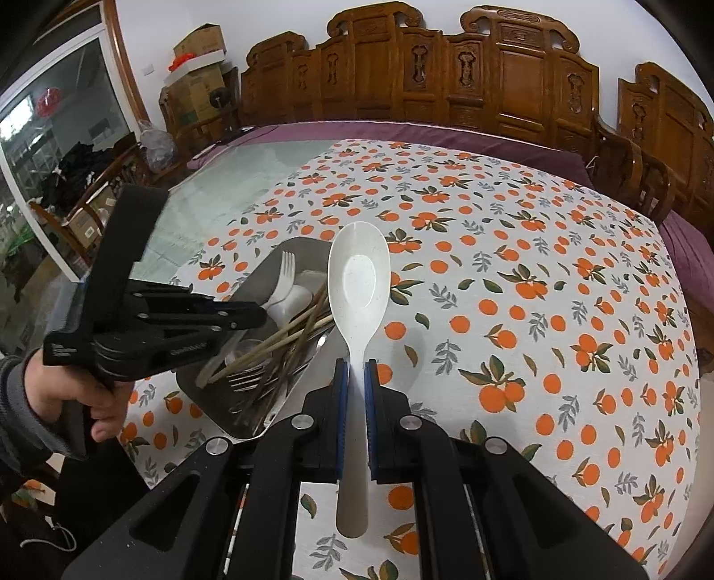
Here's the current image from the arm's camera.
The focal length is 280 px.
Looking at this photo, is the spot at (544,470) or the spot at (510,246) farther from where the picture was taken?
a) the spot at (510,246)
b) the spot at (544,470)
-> a
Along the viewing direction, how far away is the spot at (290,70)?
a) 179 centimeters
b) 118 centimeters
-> b
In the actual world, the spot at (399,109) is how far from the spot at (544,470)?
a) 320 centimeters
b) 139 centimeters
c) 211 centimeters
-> b
